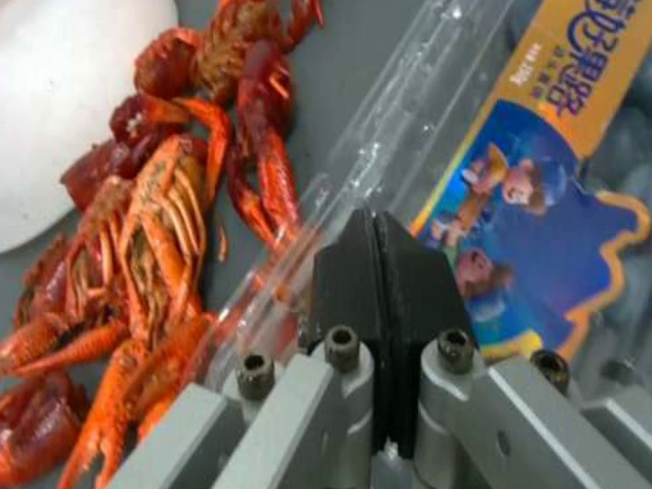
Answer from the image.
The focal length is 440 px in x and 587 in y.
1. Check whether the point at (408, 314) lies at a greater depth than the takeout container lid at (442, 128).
No
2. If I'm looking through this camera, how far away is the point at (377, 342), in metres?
0.095 metres
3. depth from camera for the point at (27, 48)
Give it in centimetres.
19.4 centimetres
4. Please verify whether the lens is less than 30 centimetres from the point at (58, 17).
Yes
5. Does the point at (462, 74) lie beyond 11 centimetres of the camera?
Yes
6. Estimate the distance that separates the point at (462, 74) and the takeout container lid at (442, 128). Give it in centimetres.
2.4 centimetres
